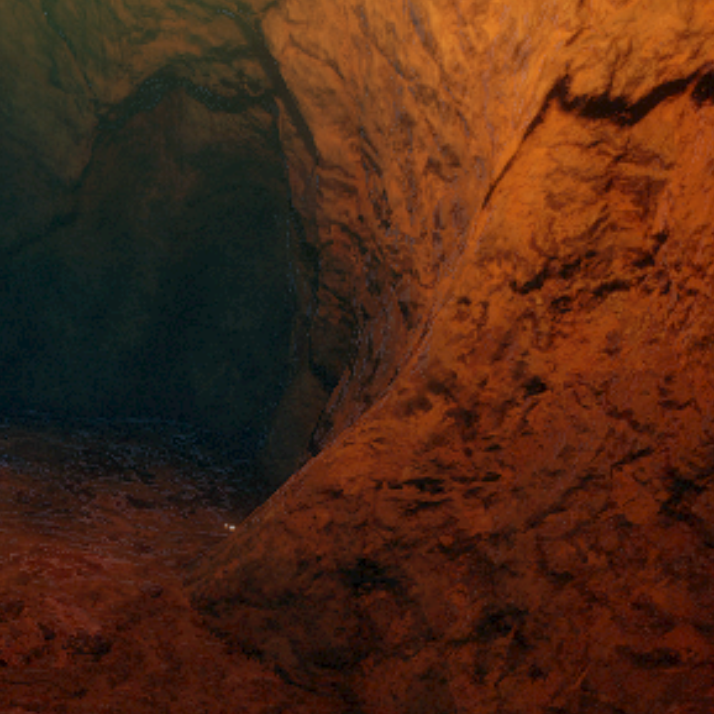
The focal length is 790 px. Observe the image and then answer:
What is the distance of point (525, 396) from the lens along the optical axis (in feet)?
10.7

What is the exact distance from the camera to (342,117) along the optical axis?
20.6 ft

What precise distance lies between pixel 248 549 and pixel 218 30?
4.92 metres

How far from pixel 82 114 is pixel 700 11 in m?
5.83

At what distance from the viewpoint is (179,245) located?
8341 millimetres

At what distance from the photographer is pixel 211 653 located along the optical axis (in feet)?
10.5

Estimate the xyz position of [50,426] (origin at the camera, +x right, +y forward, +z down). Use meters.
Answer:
(-2.88, 7.01, 0.65)

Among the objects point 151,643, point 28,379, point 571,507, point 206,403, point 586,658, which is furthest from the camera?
point 206,403

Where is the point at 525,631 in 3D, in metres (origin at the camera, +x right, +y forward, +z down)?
(0.51, 2.60, 0.87)

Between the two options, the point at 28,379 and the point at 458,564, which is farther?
the point at 28,379

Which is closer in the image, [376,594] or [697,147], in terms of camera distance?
[697,147]

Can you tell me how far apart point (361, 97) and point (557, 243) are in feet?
10.5

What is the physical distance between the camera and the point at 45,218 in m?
8.01

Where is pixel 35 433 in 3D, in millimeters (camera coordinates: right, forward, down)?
(-2835, 6544, 672)

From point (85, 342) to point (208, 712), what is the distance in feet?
20.2

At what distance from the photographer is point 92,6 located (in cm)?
691

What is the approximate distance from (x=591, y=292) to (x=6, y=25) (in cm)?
647

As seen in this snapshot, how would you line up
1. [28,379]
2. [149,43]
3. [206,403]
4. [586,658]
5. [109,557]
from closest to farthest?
[586,658] < [109,557] < [149,43] < [28,379] < [206,403]

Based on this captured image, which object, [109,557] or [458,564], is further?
[109,557]

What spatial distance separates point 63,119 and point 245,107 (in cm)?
182

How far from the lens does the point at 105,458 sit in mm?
6208

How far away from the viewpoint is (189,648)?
3188 mm

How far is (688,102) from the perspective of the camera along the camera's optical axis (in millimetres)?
2939
